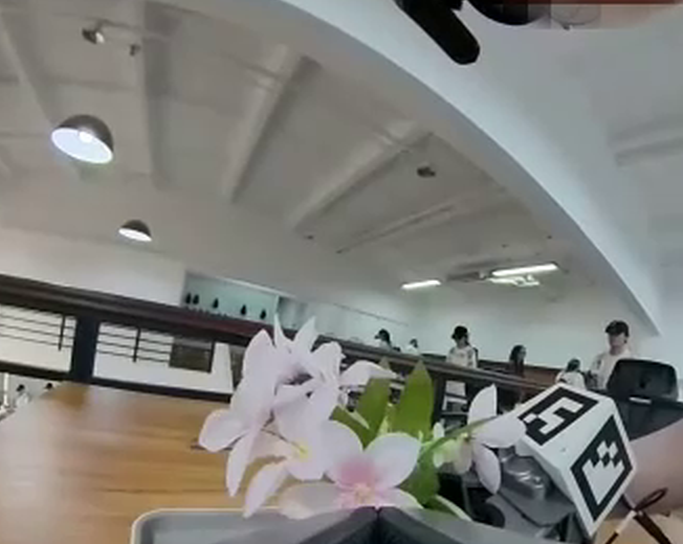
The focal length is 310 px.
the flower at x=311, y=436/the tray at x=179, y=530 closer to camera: The flower
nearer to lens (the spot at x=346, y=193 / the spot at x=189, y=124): The spot at x=189, y=124
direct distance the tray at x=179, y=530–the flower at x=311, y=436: 0.19 m
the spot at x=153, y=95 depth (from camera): 3.79 m
